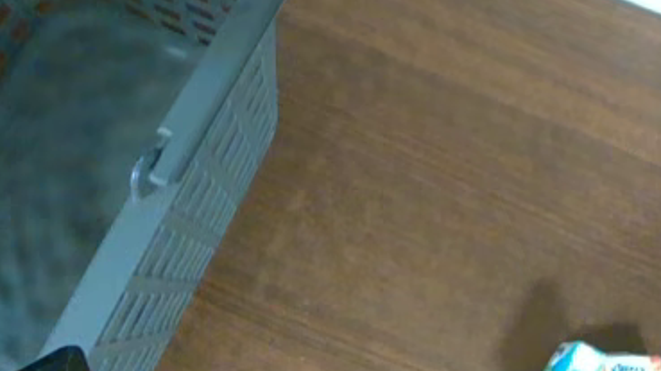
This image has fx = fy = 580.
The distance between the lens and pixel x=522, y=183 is 51.2 centimetres.
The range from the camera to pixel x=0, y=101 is 52.0 centimetres.
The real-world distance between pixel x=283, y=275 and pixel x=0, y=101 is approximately 28.4 centimetres.
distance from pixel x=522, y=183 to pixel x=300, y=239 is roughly 20.4 centimetres
